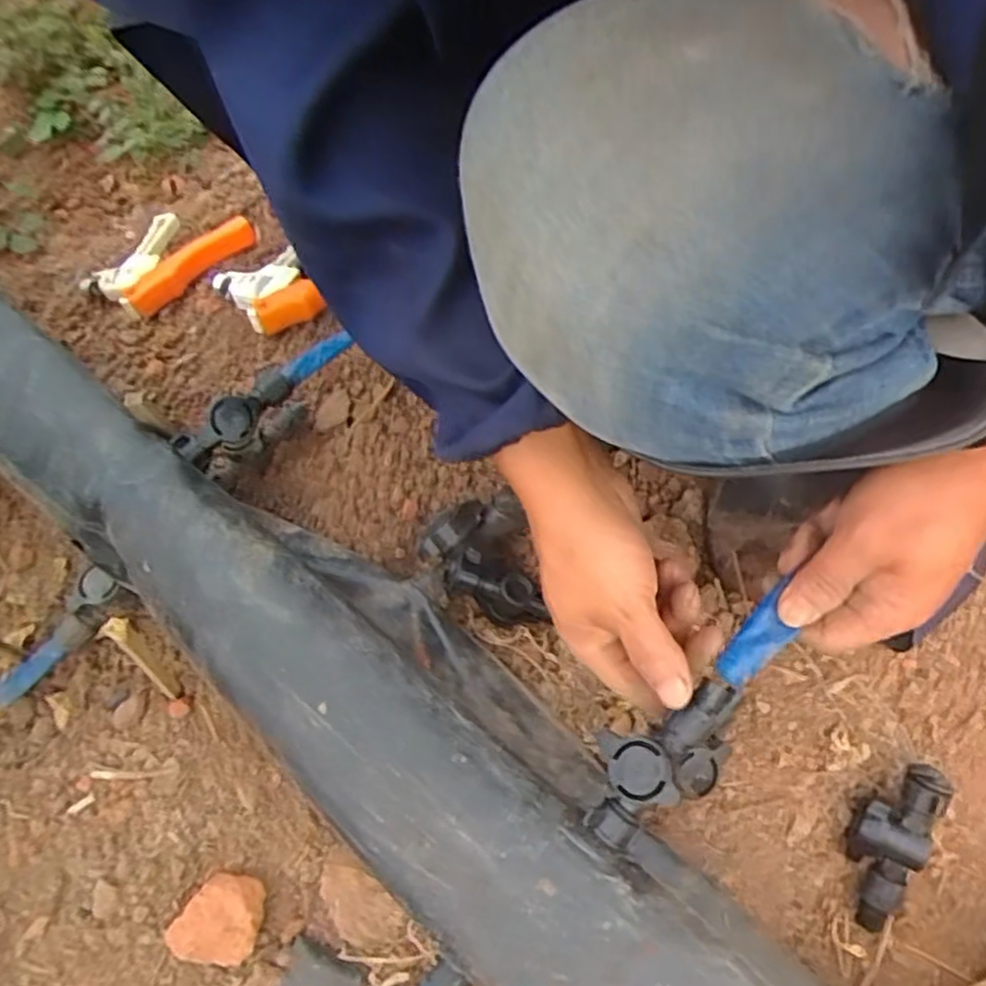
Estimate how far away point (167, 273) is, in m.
0.674
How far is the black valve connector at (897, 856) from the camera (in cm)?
42.9
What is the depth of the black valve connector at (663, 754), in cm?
35.6
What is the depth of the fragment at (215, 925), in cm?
41.8
